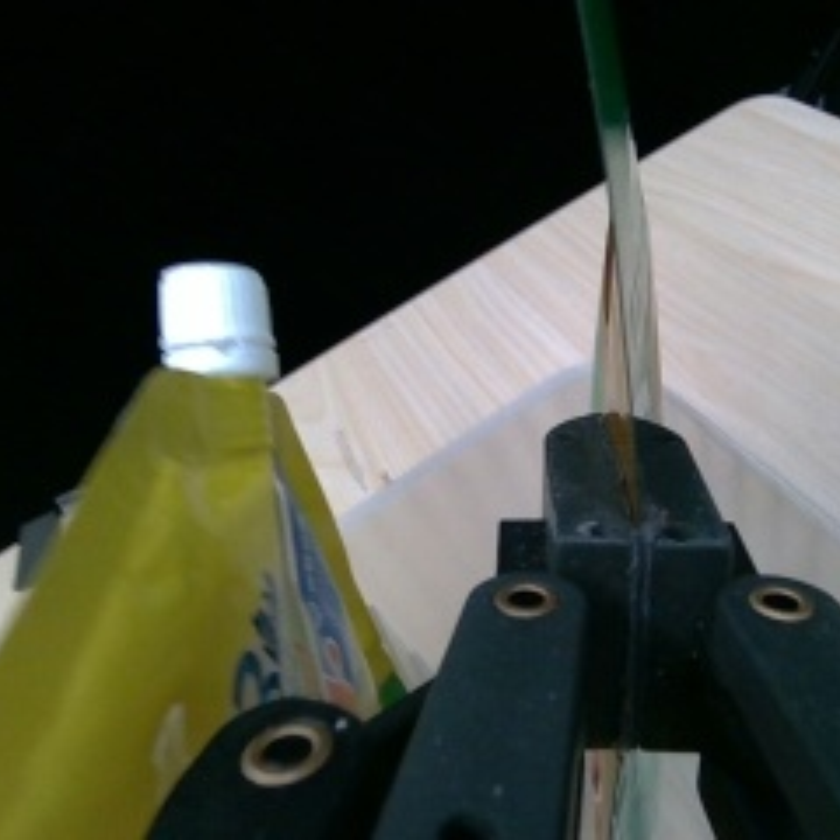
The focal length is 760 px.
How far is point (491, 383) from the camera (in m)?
0.392
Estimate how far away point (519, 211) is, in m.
0.935
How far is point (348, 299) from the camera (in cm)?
89.0
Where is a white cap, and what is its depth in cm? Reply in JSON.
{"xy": [215, 316], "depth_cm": 14.2}
